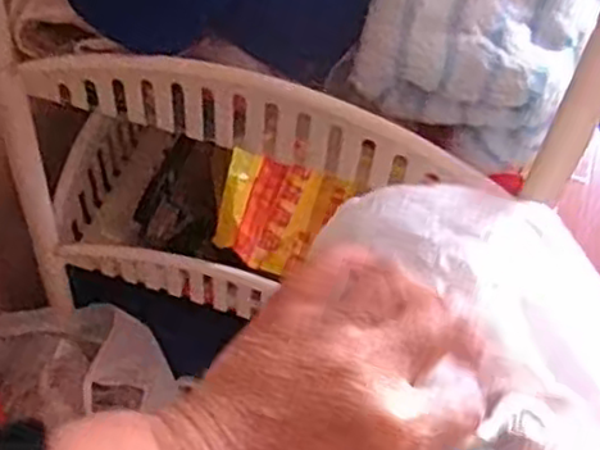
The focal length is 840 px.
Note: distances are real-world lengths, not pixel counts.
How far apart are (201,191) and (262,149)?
147 mm

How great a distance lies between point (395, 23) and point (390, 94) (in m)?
0.041

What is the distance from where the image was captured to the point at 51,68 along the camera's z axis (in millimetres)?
563

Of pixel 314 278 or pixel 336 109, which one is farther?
pixel 336 109

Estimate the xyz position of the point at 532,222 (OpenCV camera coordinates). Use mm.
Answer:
(112, -1, 419)

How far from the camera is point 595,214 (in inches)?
50.36

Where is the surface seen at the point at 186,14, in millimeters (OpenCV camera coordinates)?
(-73, -133, 538)

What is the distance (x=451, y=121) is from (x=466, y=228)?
0.149 metres

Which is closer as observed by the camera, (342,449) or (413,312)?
(342,449)

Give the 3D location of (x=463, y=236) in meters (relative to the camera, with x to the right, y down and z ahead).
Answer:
(0.074, 0.006, 0.389)

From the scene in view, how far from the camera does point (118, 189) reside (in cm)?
84.2

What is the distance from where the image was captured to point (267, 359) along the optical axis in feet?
0.970

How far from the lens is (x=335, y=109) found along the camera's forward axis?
0.532 meters

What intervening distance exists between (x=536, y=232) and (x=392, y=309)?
13.6 cm

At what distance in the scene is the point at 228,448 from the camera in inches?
10.75

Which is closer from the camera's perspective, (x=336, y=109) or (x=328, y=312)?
(x=328, y=312)

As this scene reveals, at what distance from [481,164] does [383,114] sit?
6.8cm

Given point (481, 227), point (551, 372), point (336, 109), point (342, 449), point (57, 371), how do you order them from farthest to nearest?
point (57, 371) > point (336, 109) > point (481, 227) > point (551, 372) > point (342, 449)

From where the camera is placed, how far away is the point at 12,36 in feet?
1.799

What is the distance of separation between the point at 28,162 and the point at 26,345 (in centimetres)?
19.5

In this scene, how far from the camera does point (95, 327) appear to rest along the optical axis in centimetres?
74.4

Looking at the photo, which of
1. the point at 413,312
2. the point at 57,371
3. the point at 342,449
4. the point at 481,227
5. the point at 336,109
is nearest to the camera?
the point at 342,449

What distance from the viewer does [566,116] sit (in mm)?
463
